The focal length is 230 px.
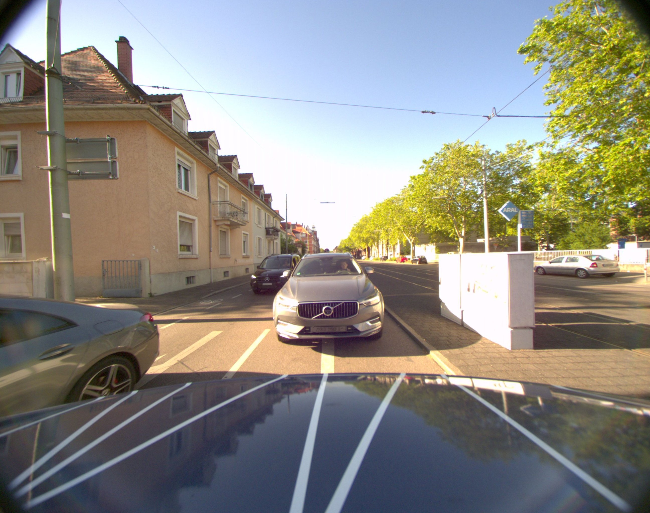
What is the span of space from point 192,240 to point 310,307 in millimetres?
11604

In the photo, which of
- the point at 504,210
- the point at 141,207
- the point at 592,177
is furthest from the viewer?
the point at 504,210

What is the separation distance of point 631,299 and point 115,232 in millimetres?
18297

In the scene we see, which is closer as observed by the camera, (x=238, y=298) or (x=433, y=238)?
(x=238, y=298)

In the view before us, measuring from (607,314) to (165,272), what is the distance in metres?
14.7

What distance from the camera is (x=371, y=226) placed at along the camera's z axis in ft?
213

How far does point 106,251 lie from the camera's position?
9.23 metres

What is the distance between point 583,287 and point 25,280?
19124 mm

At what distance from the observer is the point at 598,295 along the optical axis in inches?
304

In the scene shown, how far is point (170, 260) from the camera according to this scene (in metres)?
10.5

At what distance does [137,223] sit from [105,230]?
51.5 inches

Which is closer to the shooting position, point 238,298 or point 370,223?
point 238,298

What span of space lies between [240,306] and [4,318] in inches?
256

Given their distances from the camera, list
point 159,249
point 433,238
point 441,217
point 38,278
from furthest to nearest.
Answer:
1. point 433,238
2. point 441,217
3. point 159,249
4. point 38,278

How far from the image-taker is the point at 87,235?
923cm

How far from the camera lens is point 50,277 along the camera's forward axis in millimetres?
5929

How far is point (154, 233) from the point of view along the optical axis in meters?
9.59

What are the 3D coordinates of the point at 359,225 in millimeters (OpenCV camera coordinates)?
(11329, -11358, 76929)

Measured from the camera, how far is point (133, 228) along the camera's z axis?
9.21m

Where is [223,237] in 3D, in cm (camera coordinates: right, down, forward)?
(-736, -156, 1626)

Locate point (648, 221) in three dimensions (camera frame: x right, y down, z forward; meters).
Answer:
(49.89, -5.77, 35.32)

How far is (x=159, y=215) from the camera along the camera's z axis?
985 cm

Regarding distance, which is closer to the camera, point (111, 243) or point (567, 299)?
point (567, 299)
